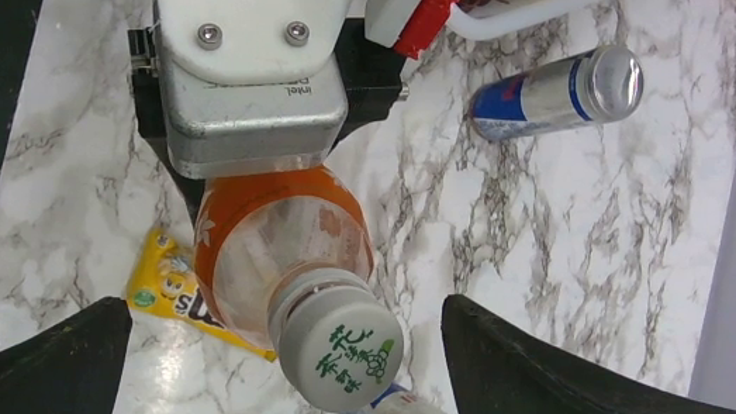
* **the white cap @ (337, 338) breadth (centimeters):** 3.5
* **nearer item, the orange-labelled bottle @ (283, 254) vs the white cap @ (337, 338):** white cap
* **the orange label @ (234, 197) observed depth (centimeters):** 17.1
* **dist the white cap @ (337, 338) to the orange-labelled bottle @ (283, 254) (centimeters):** 3.6
